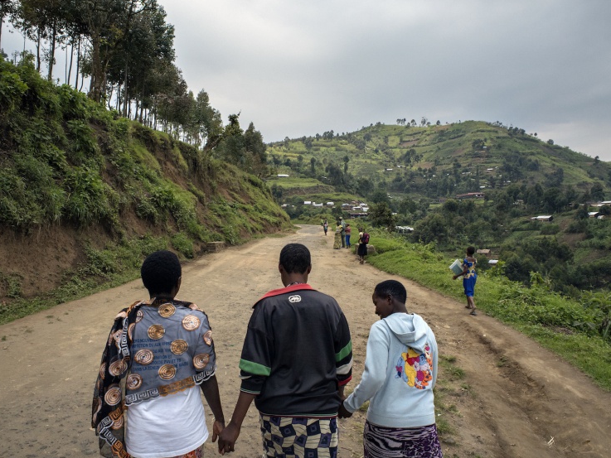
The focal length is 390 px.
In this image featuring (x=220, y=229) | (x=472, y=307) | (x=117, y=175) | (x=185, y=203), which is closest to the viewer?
(x=472, y=307)

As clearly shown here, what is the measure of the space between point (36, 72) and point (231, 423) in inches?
492

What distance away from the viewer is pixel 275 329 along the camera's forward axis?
229cm

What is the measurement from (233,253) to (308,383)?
1529 centimetres

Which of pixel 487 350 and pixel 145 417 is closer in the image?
pixel 145 417

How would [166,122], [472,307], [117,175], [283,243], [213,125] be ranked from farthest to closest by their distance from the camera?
1. [213,125]
2. [166,122]
3. [283,243]
4. [117,175]
5. [472,307]

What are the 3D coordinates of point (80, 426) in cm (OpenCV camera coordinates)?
(-232, 203, 387)

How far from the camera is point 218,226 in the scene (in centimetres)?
2077

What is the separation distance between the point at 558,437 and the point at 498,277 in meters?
9.01

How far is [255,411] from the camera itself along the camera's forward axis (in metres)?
4.51

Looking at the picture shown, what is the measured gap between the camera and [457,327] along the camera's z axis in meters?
8.43

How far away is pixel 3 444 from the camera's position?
11.4 ft

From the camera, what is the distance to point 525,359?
6.53 m

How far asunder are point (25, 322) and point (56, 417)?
364 cm

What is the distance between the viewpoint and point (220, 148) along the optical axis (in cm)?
5097

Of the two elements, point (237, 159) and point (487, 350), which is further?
point (237, 159)

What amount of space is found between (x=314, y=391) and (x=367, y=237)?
49.9ft

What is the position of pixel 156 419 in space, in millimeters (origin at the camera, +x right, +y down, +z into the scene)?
(-818, 1043, 2089)

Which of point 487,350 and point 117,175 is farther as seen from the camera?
point 117,175

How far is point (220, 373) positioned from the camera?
5357 mm

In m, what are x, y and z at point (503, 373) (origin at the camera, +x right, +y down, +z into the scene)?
(3.05, 2.23, 6.24)

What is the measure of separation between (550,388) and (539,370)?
0.63m

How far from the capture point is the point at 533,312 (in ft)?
28.6
